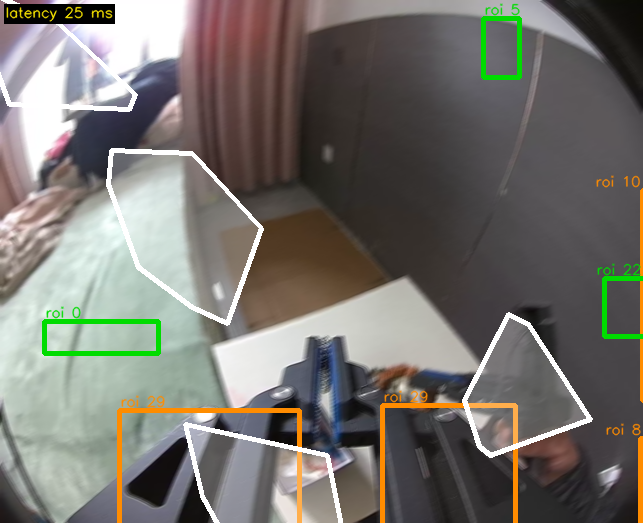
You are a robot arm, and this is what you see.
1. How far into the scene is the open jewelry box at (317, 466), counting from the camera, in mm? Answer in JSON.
{"value_mm": 277}
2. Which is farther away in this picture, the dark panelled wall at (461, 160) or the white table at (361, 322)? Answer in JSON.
{"value": "dark panelled wall"}
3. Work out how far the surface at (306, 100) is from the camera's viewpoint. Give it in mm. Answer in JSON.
{"value_mm": 1343}
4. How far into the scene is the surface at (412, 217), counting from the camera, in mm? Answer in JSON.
{"value_mm": 939}
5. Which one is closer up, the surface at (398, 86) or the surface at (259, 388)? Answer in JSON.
{"value": "surface at (259, 388)"}
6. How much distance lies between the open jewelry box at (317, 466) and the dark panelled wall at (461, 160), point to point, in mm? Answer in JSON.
{"value_mm": 872}
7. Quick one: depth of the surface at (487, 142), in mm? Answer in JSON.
{"value_mm": 531}
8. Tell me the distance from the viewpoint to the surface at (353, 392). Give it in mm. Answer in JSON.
{"value_mm": 82}
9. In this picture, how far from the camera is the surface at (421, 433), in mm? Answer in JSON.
{"value_mm": 63}
